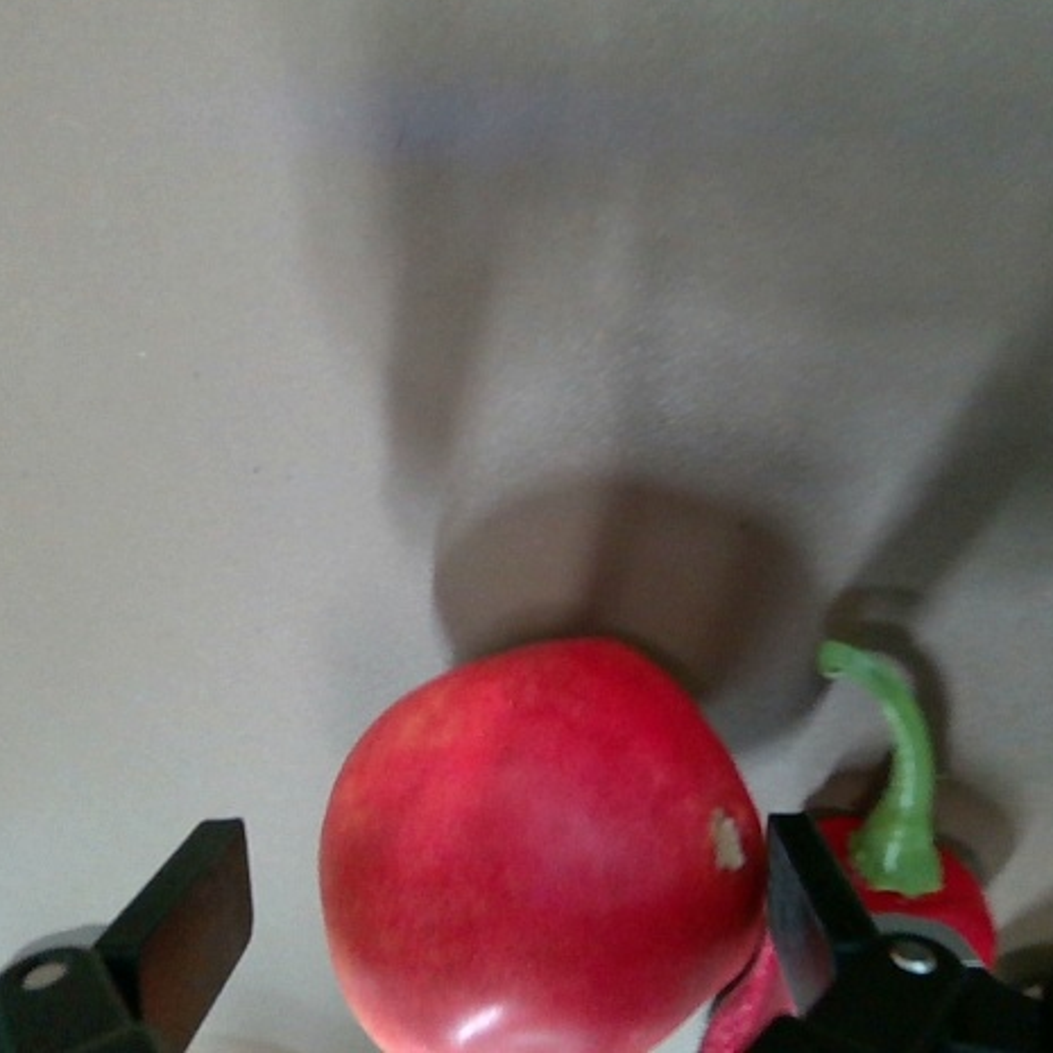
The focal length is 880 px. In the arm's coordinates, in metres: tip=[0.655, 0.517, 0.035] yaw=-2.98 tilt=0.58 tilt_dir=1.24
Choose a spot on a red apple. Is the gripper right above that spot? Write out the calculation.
Red apple: at (544, 870)
Where the gripper would land: (554, 719)
Offset right in the image ≈ 0.014 m
Offset up in the image ≈ 0.025 m, after correcting for the viewing angle (in raw pixels, the point is below the landing spot)
Image right, in the arm's axes = (cos(yaw), sin(yaw)) = (cos(-2.98), sin(-2.98)) = (-0.987, -0.161)
Image up, in the arm's axes = (-sin(yaw), cos(yaw)) = (0.161, -0.987)
Move = offset right × image right + offset up × image up = 0.014 × (-0.987, -0.161) + 0.025 × (0.161, -0.987) = (-0.010, -0.027) m
Goal = tip + move = (0.655, 0.517) + (-0.010, -0.027) = (0.645, 0.490) m
Length of the move = √((-0.010)² + (-0.027)²) = 0.029 m
Lined up (within 0.02 m)? 0.029 ≥ 0.02, so no
